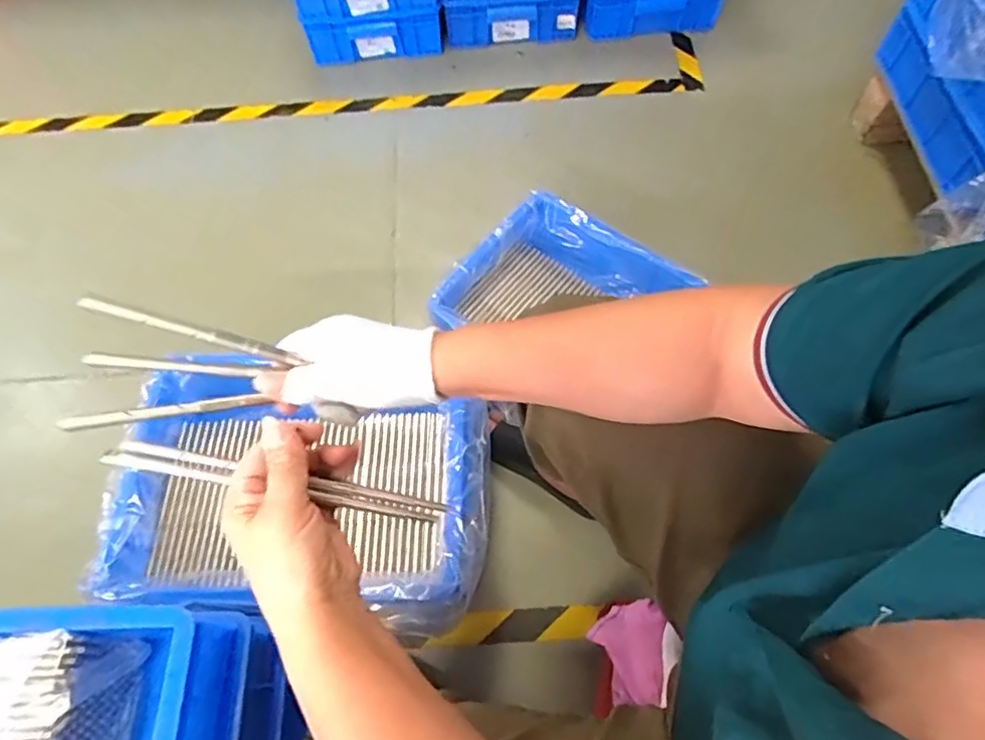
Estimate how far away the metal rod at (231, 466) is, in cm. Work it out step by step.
Edge pixels: (118, 449), (442, 511)
Actual size ≈ 22.3 cm
Apparent size = √((442 − 118)² + (511 − 449)²) = 330 px
Focal length ≈ 580 px
Distance from the camera = focal length × actual size ÷ apparent size = 580 × 22.3 ÷ 330 = 39.2 cm
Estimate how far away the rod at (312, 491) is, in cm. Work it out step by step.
Edge pixels: (109, 452), (443, 514)
Actual size ≈ 22.6 cm
Apparent size = √((443 − 109)² + (514 − 452)²) = 340 px
Distance from the camera = focal length × actual size ÷ apparent size = 580 × 22.6 ÷ 340 = 38.6 cm
